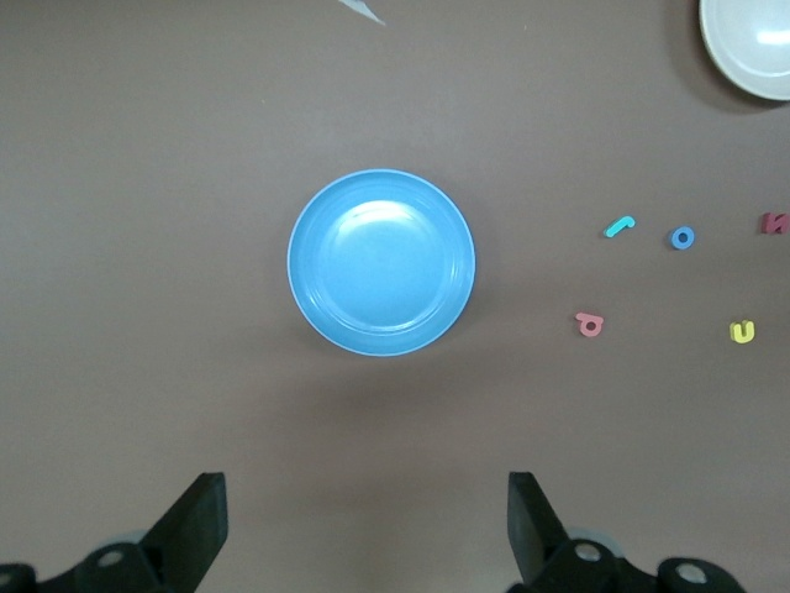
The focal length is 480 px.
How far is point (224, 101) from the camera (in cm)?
49.3
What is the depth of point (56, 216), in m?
0.509
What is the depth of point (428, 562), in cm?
59.5
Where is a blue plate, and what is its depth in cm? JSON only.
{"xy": [382, 262], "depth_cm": 52.2}
